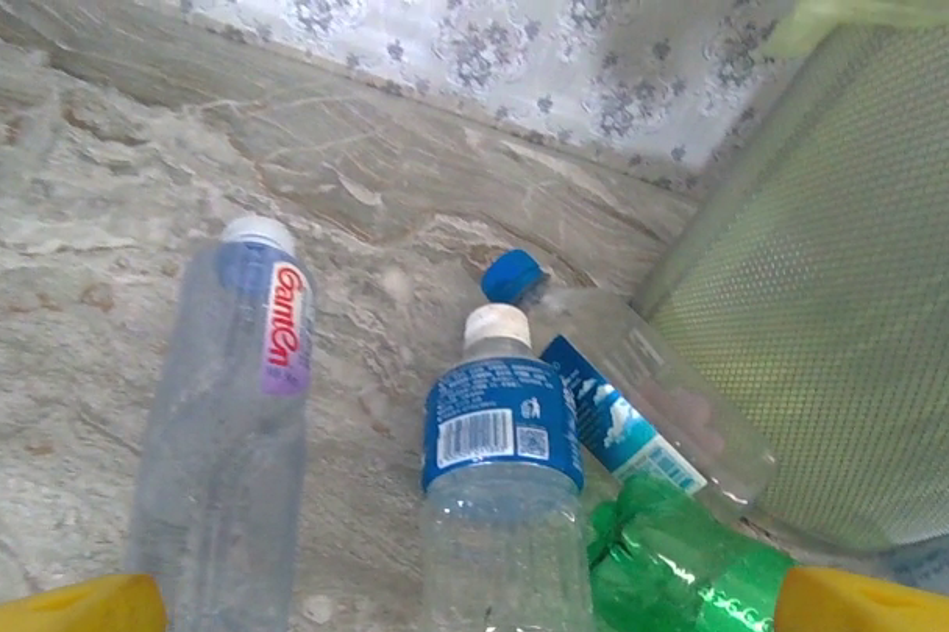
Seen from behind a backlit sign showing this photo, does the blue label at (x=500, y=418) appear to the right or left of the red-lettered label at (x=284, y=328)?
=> left
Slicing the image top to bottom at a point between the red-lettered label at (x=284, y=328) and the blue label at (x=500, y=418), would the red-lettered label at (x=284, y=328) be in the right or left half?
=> left
